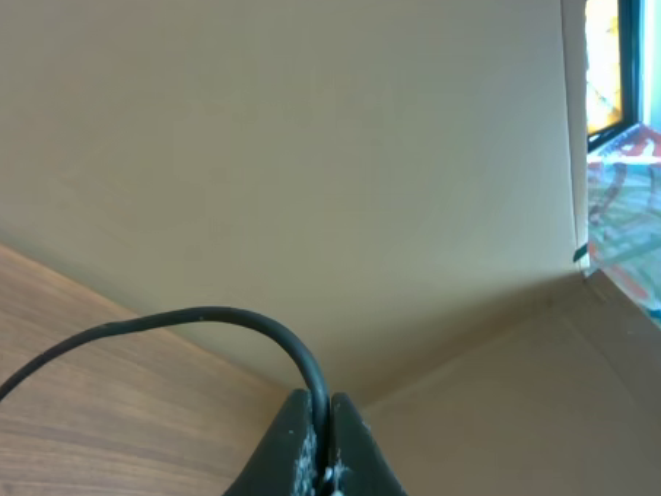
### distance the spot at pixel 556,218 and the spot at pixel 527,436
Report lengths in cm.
Roughly 51.1cm.

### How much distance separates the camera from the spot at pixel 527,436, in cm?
The camera is 108.3cm from the spot at pixel 527,436.

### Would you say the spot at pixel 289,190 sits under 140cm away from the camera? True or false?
True

